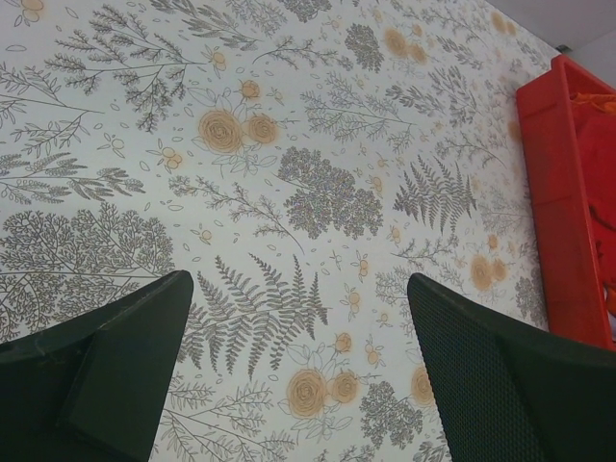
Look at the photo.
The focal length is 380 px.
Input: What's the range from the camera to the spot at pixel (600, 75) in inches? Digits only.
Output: 29.8
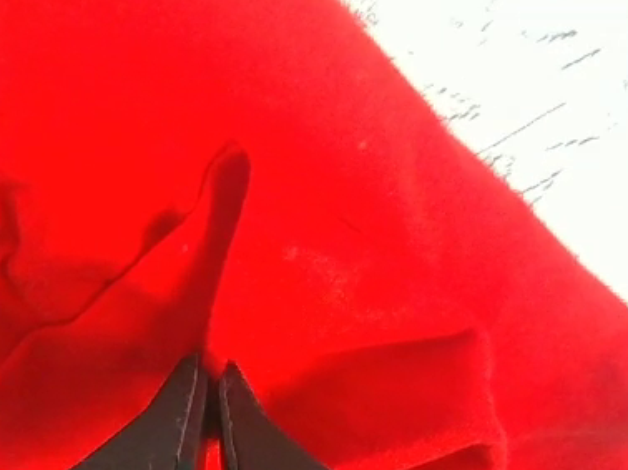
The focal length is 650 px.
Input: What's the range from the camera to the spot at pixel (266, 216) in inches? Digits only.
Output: 5.5
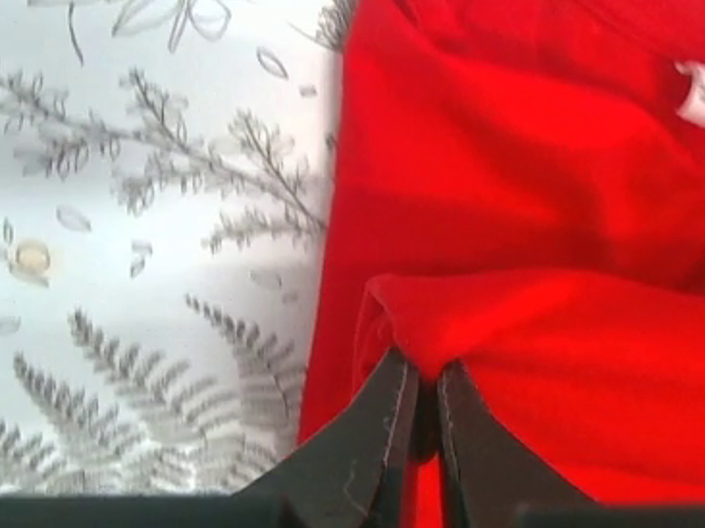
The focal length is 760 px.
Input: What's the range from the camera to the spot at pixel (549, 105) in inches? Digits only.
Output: 7.6
